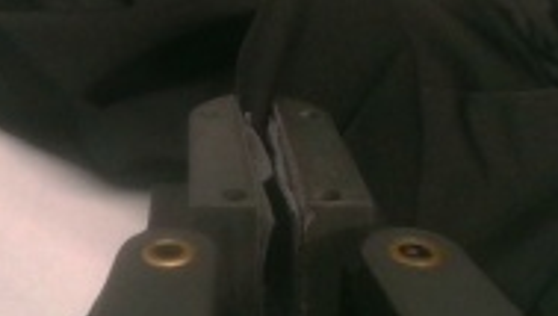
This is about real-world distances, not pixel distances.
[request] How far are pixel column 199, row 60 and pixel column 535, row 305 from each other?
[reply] 12.9 cm.
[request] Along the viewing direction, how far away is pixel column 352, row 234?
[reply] 8.2 cm.
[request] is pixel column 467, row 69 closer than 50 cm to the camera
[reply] Yes.
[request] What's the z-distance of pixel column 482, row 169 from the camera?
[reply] 22.5 cm.
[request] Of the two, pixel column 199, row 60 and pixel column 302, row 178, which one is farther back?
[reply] Pixel column 199, row 60.
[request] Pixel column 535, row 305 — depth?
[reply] 21.4 cm.
